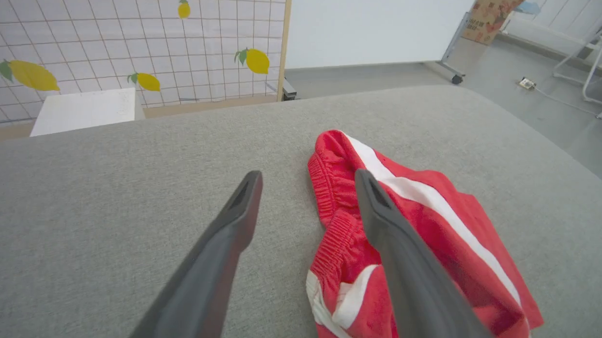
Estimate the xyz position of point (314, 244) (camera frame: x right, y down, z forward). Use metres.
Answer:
(0.011, 0.064, 0.203)

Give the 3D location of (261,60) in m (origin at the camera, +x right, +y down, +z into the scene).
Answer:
(-0.133, -0.367, 0.781)

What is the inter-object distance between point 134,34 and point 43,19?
0.601 feet

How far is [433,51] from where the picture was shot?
4.373 feet

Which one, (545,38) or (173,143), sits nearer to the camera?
(173,143)

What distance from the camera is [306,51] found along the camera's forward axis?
1.010 m

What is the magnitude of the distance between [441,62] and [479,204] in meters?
1.523

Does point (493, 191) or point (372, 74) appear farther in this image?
point (372, 74)

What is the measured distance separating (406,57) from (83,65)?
4.586 feet

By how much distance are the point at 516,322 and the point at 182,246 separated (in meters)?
0.221

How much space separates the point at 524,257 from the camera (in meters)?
0.231

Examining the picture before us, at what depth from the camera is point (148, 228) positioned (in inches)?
7.49

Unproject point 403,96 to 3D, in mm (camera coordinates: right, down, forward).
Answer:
(190, -136, 435)

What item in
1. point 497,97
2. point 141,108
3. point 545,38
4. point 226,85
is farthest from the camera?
point 545,38

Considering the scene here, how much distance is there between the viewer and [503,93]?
1545mm

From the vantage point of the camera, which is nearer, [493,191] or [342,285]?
[342,285]

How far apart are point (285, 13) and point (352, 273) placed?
0.777 meters

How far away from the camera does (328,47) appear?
103.9cm

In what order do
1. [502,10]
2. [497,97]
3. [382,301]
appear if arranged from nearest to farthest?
[382,301]
[497,97]
[502,10]

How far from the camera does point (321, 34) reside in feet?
3.211

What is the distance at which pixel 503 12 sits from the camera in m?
2.055

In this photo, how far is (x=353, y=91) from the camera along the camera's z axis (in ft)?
3.819

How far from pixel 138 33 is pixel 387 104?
0.648 metres
